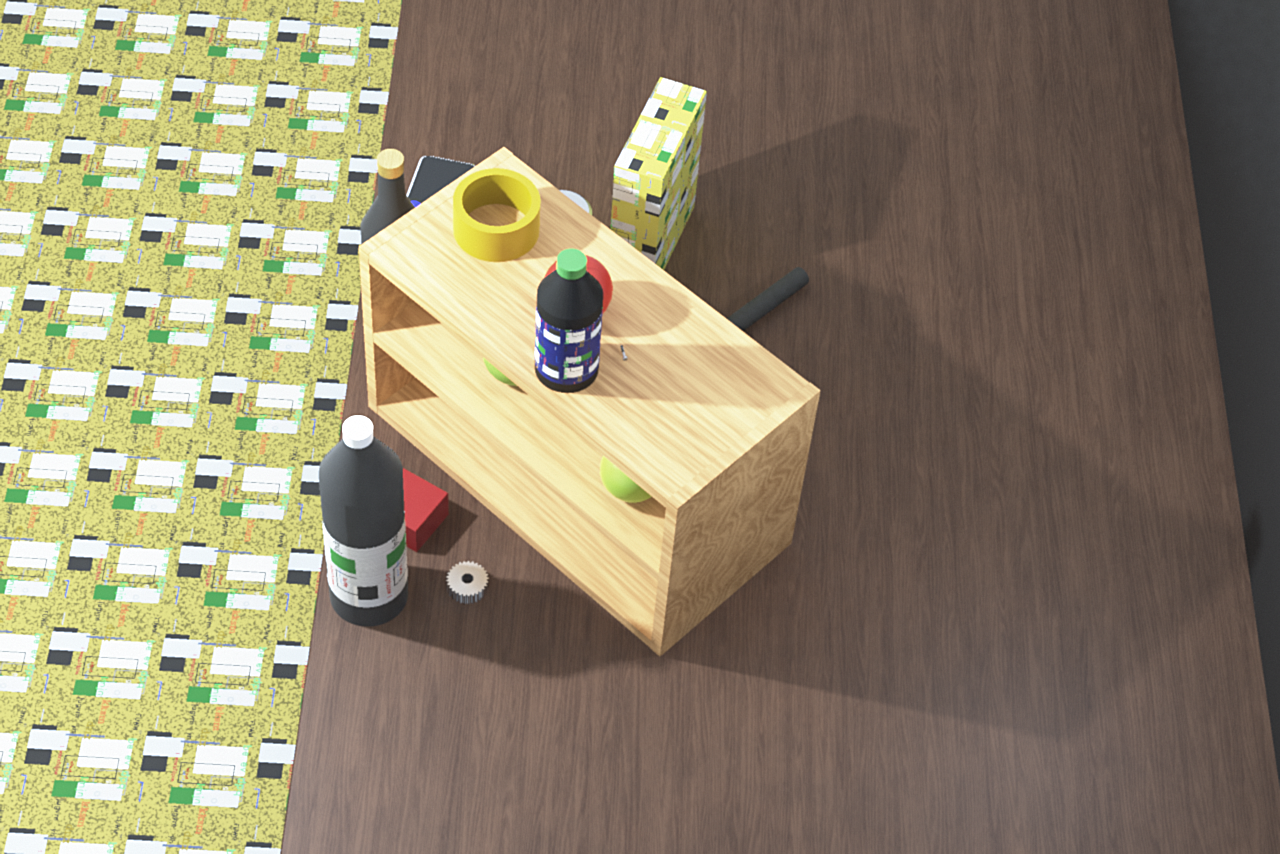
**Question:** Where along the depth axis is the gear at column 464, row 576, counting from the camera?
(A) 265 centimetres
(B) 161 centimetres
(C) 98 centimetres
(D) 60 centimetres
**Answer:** A

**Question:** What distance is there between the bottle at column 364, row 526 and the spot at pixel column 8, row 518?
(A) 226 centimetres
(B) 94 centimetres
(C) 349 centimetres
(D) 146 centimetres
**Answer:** D

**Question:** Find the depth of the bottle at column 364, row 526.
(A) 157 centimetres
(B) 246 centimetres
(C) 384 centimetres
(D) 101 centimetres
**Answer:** B

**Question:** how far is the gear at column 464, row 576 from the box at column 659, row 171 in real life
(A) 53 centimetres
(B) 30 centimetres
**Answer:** A

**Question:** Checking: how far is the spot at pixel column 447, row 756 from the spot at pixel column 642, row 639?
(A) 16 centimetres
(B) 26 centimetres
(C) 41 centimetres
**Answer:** B

